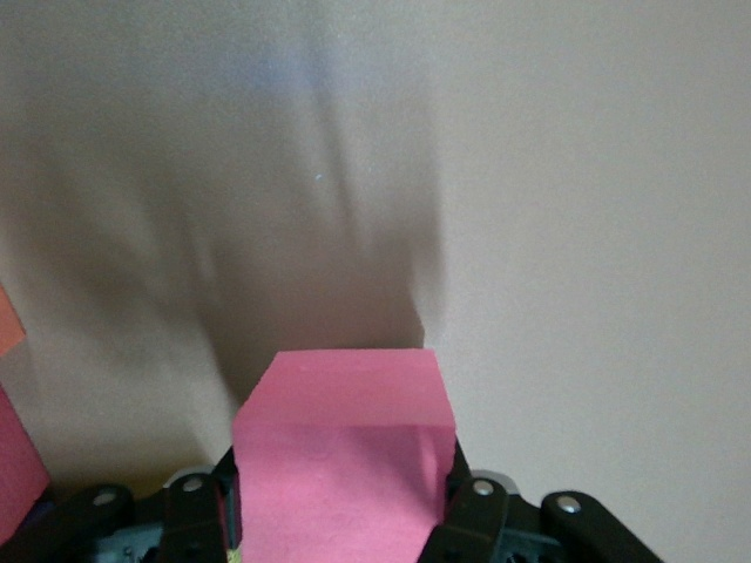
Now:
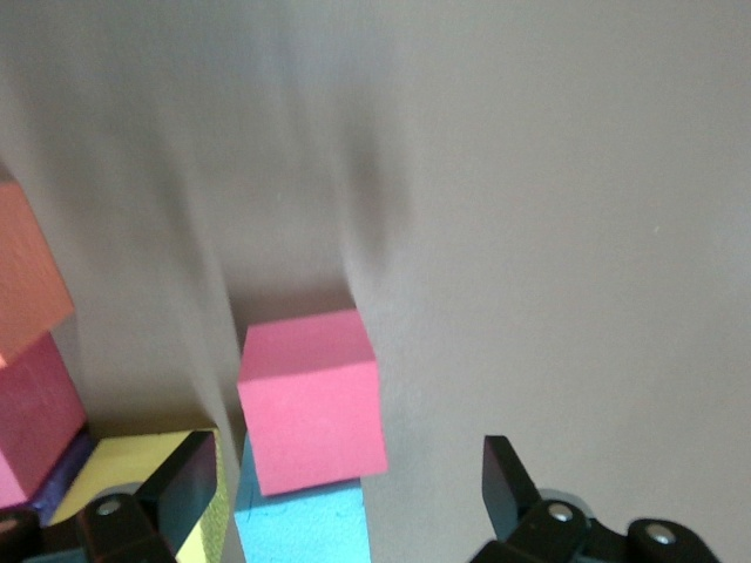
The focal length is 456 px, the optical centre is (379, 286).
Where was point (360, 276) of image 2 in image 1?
[426, 292]
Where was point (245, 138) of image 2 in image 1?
[271, 93]
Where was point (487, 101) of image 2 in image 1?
[619, 45]
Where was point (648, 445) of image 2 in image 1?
out of view
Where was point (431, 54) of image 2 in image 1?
out of view
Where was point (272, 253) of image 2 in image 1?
[306, 261]
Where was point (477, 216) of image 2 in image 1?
[587, 211]
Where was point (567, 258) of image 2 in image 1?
[698, 269]
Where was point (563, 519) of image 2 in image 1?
on the gripper
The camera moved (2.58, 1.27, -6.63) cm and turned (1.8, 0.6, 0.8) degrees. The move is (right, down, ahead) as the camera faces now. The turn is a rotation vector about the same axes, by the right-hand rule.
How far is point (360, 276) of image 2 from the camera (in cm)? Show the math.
Same point in image 1: (426, 292)
Lens distortion: small
Without the rotation = (426, 292) rotated by (-1.8, -0.6, -0.8) degrees = (421, 306)
Parallax in x = 421 - 360 = 61 px
Pixels from centre = 421 - 379 = 42 px
Depth = (focal length × move right - pixels from centre × move ahead) / parallax = (456 × 2.58 - 42 × (-6.63)) / 61 = (1176.48 - (-278.46)) / 61 = 1454.94 / 61 = 23.9 cm
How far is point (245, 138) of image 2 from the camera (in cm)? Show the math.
Same point in image 1: (271, 93)
Lens distortion: small
Without the rotation = (271, 93) rotated by (-1.8, -0.6, -0.8) degrees = (265, 111)
Parallax in y = 111 - 138 = -27 px
Pixels from centre = 111 - 286 = -175 px
Depth = (focal length × move down - pixels from centre × move ahead) / parallax = (456 × 1.27 - (-175) × (-6.63)) / (-27) = (579.12 - 1160.25) / (-27) = -581.13 / (-27) = 21.5 cm
